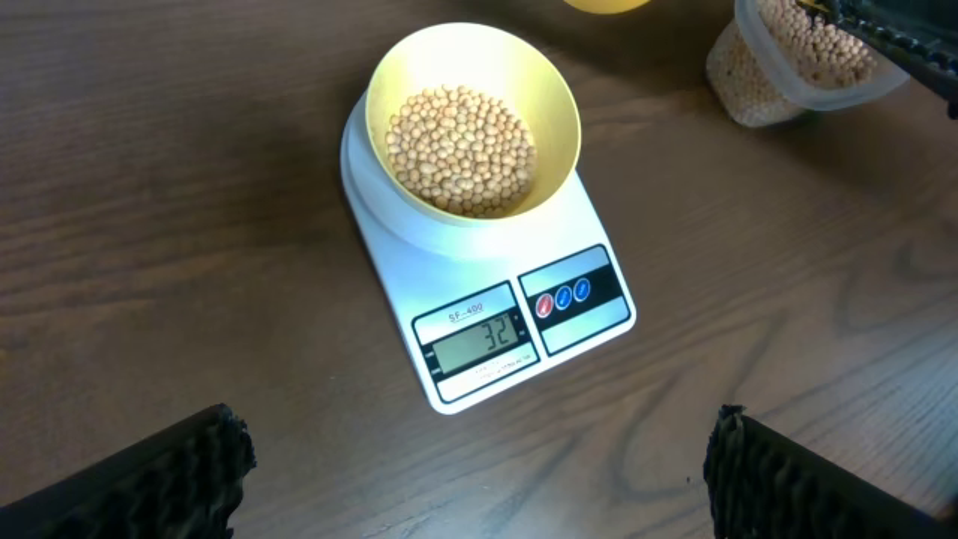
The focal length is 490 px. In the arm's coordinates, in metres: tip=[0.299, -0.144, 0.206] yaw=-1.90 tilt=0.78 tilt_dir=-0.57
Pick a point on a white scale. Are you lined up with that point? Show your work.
White scale: at (511, 298)
Going straight down, the gripper lands at: (399, 425)
Gap right in the image ≈ 0.062 m
Gap up in the image ≈ 0.077 m
Image right, in the arm's axes = (cos(yaw), sin(yaw)) = (cos(-1.90), sin(-1.90)) = (-0.323, -0.946)
Image up, in the arm's axes = (-sin(yaw), cos(yaw)) = (0.946, -0.323)
Move = gap right × image right + gap up × image up = 0.062 × (-0.323, -0.946) + 0.077 × (0.946, -0.323) = (0.053, -0.084) m
New position = tip + move = (0.299, -0.144) + (0.053, -0.084) = (0.352, -0.228) m
Distance to move = √(0.053² + (-0.084)²) = 0.099 m
Lined up (within 0.02 m)? 0.099 ≥ 0.02, so no
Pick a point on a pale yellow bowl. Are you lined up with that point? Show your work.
Pale yellow bowl: at (460, 53)
Going straight down, the gripper lands at: (399, 425)
Gap right in the image ≈ 0.016 m
Gap up in the image ≈ 0.209 m
Image right, in the arm's axes = (cos(yaw), sin(yaw)) = (cos(-1.90), sin(-1.90)) = (-0.323, -0.946)
Image up, in the arm's axes = (-sin(yaw), cos(yaw)) = (0.946, -0.323)
Move = gap right × image right + gap up × image up = 0.016 × (-0.323, -0.946) + 0.209 × (0.946, -0.323) = (0.193, -0.083) m
New position = tip + move = (0.299, -0.144) + (0.193, -0.083) = (0.492, -0.227) m
Distance to move = √(0.193² + (-0.083)²) = 0.210 m
Lined up (within 0.02 m)? 0.210 ≥ 0.02, so no
